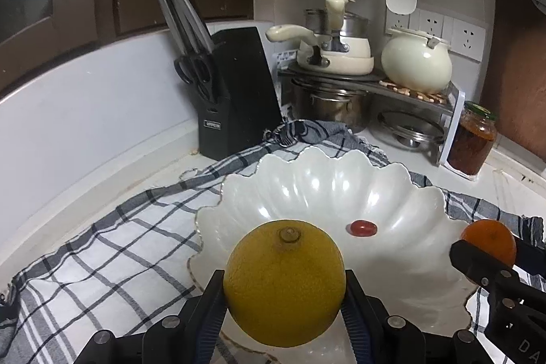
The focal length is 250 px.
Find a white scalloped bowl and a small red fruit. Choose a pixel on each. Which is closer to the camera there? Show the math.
White scalloped bowl: pixel (326, 188), depth ~ 32.8 cm
Small red fruit: pixel (363, 227), depth ~ 28.5 cm
Comparison: 28.5 < 32.8
Closer to the camera: small red fruit
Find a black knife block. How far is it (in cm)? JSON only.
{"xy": [238, 91], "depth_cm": 36.4}
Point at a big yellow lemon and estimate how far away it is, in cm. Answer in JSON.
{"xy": [285, 282], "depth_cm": 8.4}
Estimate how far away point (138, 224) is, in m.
0.313
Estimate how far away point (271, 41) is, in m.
0.318
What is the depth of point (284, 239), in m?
0.089
